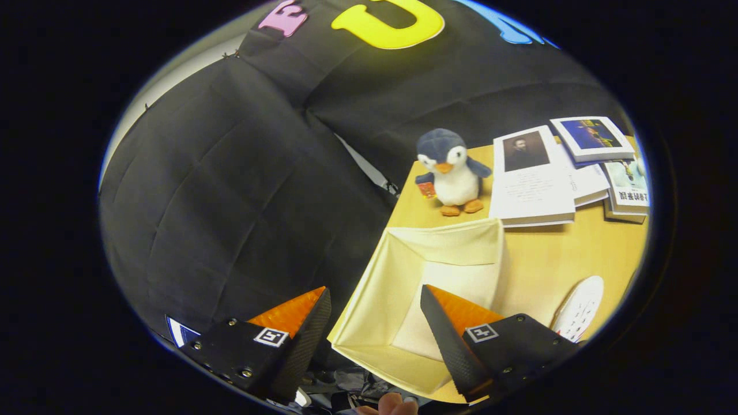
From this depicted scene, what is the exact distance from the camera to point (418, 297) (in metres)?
0.37

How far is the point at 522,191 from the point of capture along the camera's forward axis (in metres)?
0.27

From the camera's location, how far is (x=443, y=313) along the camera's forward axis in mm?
98

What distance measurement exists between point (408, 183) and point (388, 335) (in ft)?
1.93

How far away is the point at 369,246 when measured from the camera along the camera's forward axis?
3.447 ft

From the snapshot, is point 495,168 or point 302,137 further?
point 302,137

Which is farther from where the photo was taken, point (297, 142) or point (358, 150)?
point (358, 150)

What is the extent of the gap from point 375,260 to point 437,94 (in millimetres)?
599

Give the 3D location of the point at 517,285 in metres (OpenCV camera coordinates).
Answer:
(0.255, 0.146, 0.244)

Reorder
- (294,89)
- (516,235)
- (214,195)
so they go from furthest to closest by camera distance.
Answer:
(294,89), (214,195), (516,235)

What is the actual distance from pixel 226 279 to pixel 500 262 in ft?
2.98

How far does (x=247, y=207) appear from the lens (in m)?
0.67

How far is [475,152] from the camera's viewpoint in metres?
0.54

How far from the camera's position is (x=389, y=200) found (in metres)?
1.14

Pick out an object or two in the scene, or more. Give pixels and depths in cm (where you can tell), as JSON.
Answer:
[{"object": "bench", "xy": [548, 259]}, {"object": "plush penguin", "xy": [452, 173], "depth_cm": 36.2}, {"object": "open cream storage box", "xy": [398, 276], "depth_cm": 34.0}]

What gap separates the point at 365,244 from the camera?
3.393 feet

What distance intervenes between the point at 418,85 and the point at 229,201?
0.87 m

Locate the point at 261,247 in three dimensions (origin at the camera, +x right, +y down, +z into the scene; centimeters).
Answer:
(-48.8, 16.2, 70.1)
